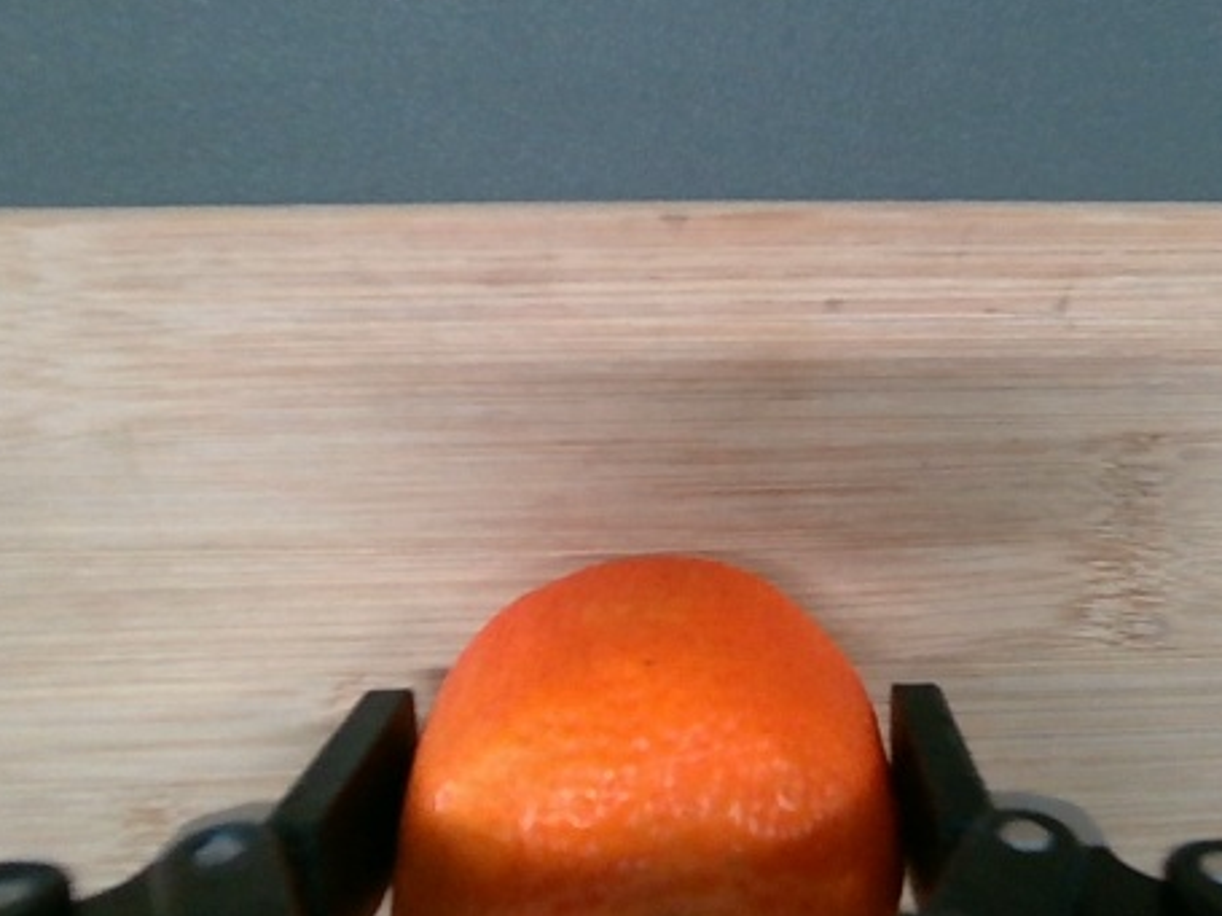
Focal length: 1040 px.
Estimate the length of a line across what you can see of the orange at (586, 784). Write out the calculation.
True size: about 5.8 cm
Opposite edges: (412, 784), (887, 784)
Size in the image = 887 - 412 = 475 px
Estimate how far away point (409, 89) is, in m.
0.16
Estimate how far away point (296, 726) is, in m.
0.17
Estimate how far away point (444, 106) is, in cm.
16.1
